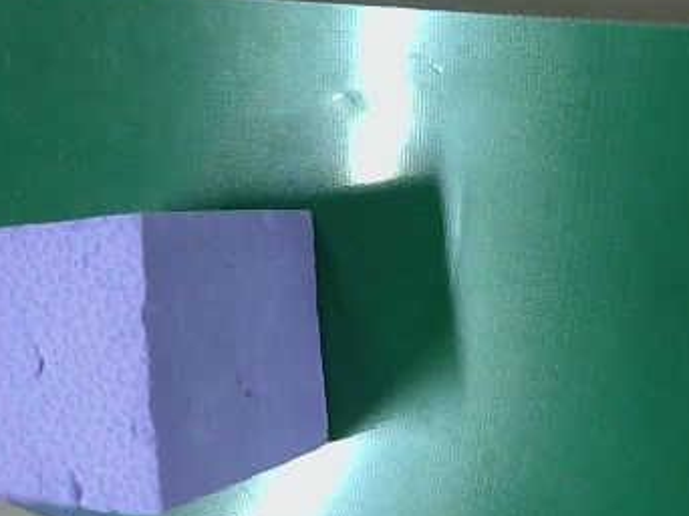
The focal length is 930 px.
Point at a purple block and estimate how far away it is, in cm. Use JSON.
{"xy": [138, 357], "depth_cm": 18.0}
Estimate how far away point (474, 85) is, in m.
0.211
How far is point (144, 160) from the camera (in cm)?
25.4
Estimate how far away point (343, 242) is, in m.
0.228
